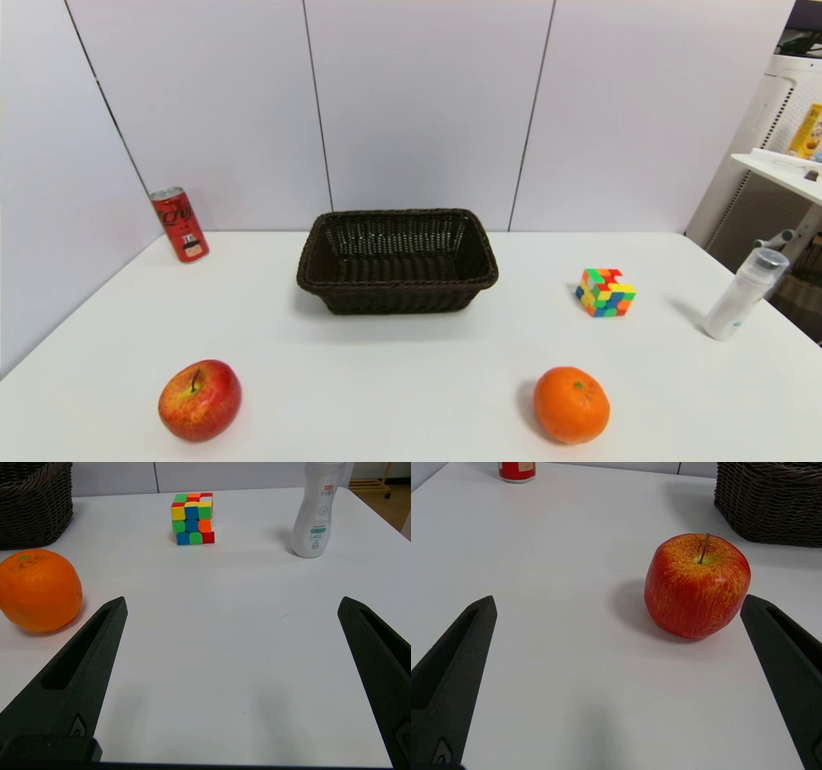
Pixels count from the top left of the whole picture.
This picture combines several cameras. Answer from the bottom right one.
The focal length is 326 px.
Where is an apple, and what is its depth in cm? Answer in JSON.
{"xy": [697, 586], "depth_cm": 22.3}
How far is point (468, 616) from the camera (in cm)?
10.7
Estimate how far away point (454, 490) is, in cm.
45.4
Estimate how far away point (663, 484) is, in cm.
54.3
